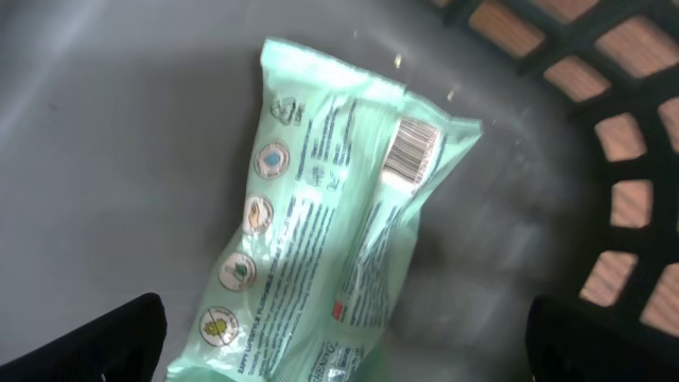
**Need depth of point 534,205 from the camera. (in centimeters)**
About 14.8cm from the camera.

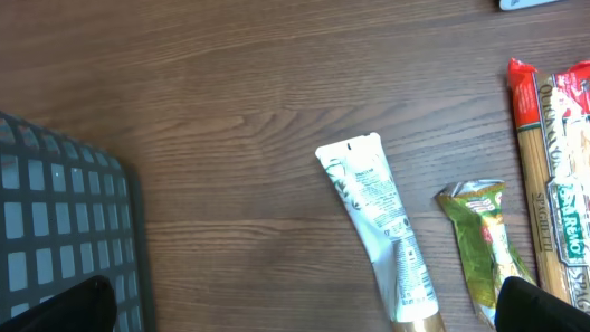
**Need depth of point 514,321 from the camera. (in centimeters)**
About 8.0cm from the camera.

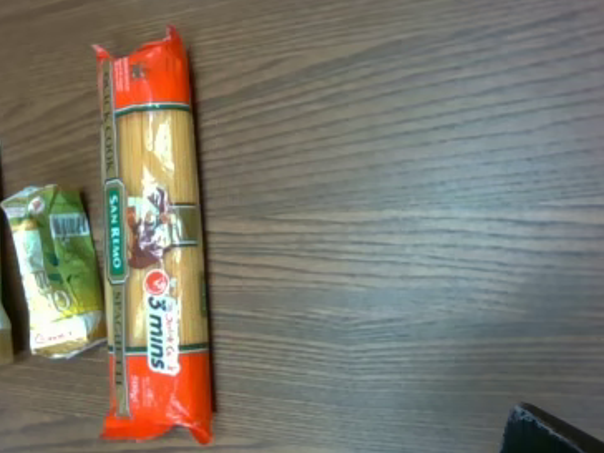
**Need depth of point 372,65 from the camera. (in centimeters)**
About 39.0cm from the camera.

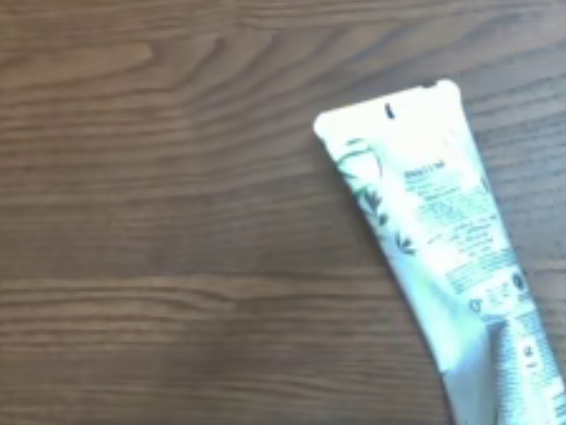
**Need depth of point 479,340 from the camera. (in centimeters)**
About 35.0cm from the camera.

